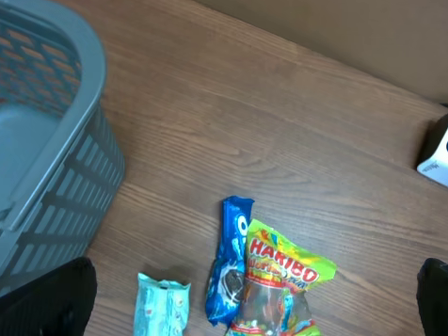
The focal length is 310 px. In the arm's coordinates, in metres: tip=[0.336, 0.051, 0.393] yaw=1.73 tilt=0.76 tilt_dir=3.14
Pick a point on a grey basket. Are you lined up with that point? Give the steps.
Grey basket: at (20, 68)
Going straight down, the gripper lands at: (212, 262)
Error right in the picture ≈ -0.242 m
Error up in the picture ≈ 0.219 m
Picture right, in the arm's axes = (cos(yaw), sin(yaw)) = (cos(1.73), sin(1.73)) = (-0.159, 0.987)
Picture up, in the arm's axes = (-sin(yaw), cos(yaw)) = (-0.987, -0.159)
Move = error right × picture right + error up × picture up = -0.242 × (-0.159, 0.987) + 0.219 × (-0.987, -0.159) = (-0.178, -0.274) m
Target = tip + move = (0.336, 0.051) + (-0.178, -0.274) = (0.158, -0.223) m
Distance to move = √((-0.178)² + (-0.274)²) = 0.327 m
Lined up (within 0.02 m)? 0.327 ≥ 0.02, so no
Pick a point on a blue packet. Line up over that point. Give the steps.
Blue packet: at (225, 288)
Going straight down, the gripper lands at: (212, 262)
Error right in the picture ≈ 0.020 m
Error up in the picture ≈ -0.036 m
Picture right, in the arm's axes = (cos(yaw), sin(yaw)) = (cos(1.73), sin(1.73)) = (-0.159, 0.987)
Picture up, in the arm's axes = (-sin(yaw), cos(yaw)) = (-0.987, -0.159)
Move = error right × picture right + error up × picture up = 0.020 × (-0.159, 0.987) + (-0.036) × (-0.987, -0.159) = (0.032, 0.025) m
Target = tip + move = (0.336, 0.051) + (0.032, 0.025) = (0.368, 0.076) m
Distance to move = √(0.032² + 0.025²) = 0.041 m
Already lined up (within 0.02 m)? 0.041 ≥ 0.02, so no
